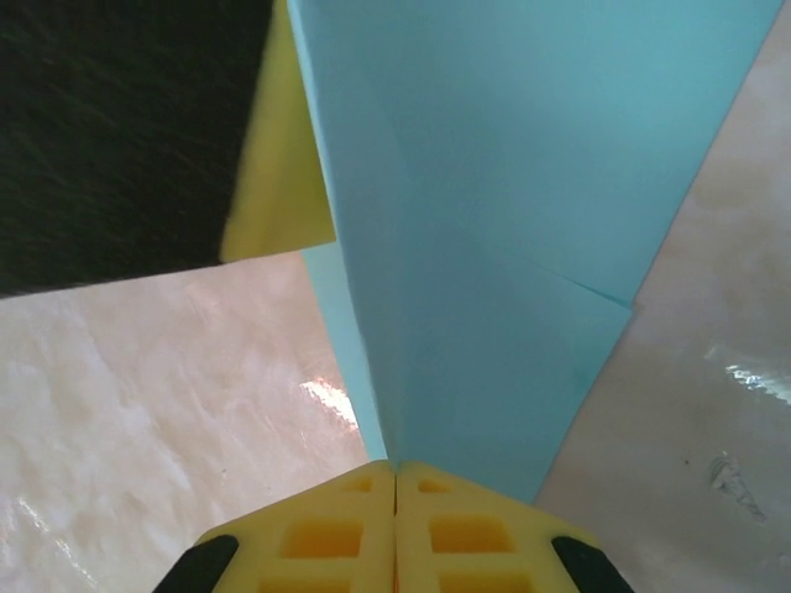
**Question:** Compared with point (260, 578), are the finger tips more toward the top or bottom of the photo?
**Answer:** top

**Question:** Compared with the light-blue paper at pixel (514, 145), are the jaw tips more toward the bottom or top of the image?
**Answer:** bottom

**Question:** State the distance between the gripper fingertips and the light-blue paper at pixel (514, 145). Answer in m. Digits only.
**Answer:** 0.072

